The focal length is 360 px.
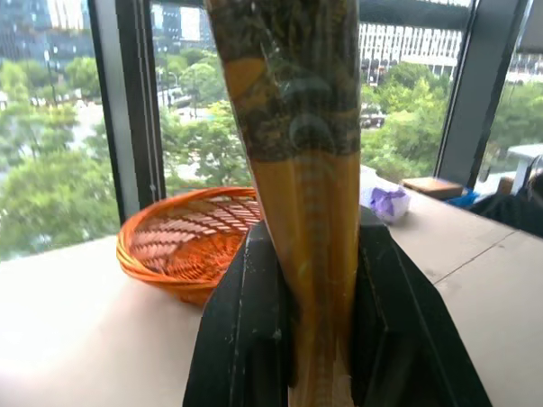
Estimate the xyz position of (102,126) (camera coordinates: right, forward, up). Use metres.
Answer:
(-0.422, 0.883, 0.192)

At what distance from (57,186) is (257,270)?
99.7cm

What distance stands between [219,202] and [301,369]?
0.463 meters

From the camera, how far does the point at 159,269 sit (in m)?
0.433

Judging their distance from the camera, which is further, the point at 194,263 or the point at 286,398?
the point at 194,263

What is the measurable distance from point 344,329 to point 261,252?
0.070 feet

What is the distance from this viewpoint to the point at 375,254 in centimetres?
6.7

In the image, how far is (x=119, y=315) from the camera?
1.314 feet

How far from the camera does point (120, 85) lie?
0.747 m

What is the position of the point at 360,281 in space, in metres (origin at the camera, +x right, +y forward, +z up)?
(0.016, 0.065, -0.014)

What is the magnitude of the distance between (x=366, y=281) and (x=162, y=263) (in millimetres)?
418

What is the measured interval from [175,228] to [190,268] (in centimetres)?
7.1

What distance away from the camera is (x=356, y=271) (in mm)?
65

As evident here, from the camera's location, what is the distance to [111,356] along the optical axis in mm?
350

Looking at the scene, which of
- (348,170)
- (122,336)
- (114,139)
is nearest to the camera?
(348,170)

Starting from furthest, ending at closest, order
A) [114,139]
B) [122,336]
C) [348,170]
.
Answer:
1. [114,139]
2. [122,336]
3. [348,170]

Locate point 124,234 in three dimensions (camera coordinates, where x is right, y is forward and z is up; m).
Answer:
(-0.175, 0.423, -0.037)

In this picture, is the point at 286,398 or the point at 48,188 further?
the point at 48,188

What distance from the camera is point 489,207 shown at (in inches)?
36.58

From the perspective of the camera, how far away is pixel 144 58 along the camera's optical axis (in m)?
0.717

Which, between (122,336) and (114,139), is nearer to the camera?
(122,336)

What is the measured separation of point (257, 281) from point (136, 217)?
427 millimetres

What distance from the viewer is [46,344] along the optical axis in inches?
14.23
